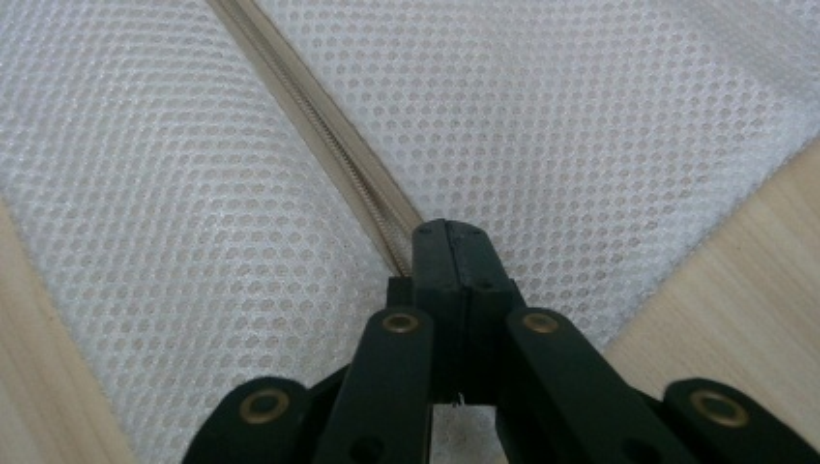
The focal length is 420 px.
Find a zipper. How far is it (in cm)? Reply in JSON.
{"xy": [320, 124], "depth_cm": 10.5}
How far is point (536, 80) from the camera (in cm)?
12.5
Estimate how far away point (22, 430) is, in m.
0.105
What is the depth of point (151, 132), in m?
0.104
